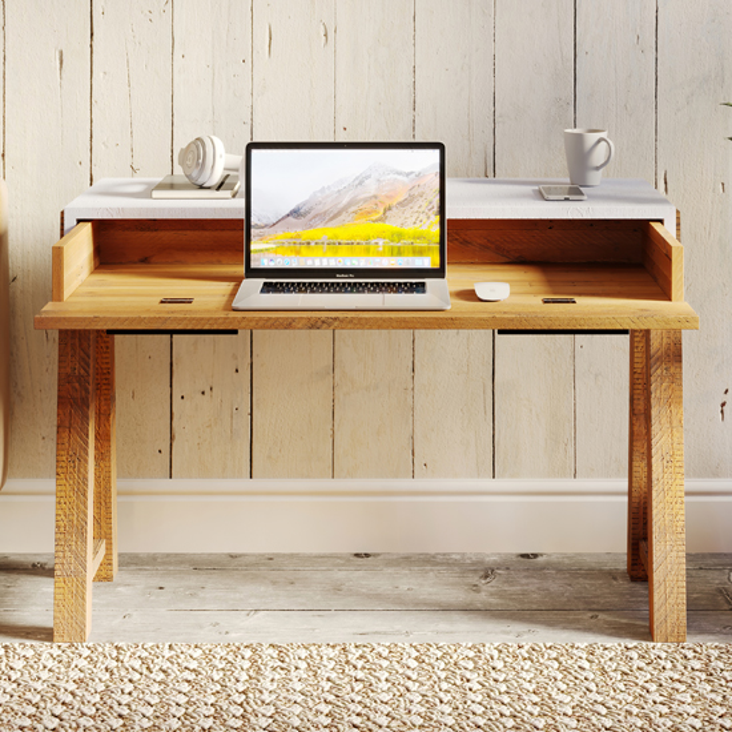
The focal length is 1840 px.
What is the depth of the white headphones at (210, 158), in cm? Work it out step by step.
Opposite edges: (178, 159), (242, 159)
Actual size ≈ 13.5 cm
Size in pixels = 242 − 178 = 64 px
Distance from the camera = focal length × actual size / size in pixels = 1840 × 13.5 / 64 = 388.1 cm
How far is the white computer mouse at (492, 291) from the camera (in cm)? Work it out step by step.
Opposite edges: (474, 291), (509, 291)
Actual size ≈ 7.0 cm
Size in pixels = 509 − 474 = 35 px
Distance from the camera = focal length × actual size / size in pixels = 1840 × 7.0 / 35 = 368.0 cm
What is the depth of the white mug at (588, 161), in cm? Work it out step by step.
Opposite edges: (588, 128), (588, 186)
Actual size ≈ 12.5 cm
Size in pixels = 186 − 128 = 58 px
Distance from the camera = focal length × actual size / size in pixels = 1840 × 12.5 / 58 = 396.6 cm
